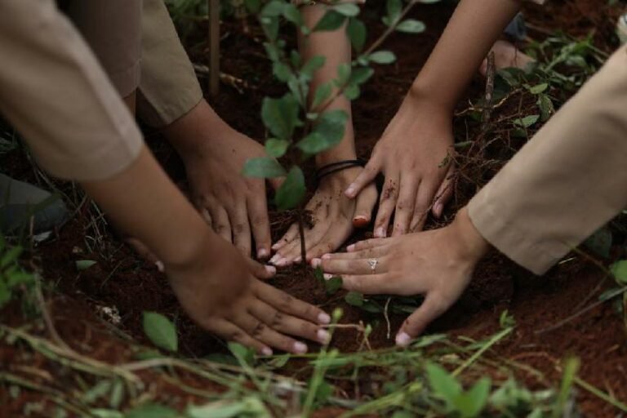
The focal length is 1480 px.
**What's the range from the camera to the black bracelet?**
about 163 centimeters

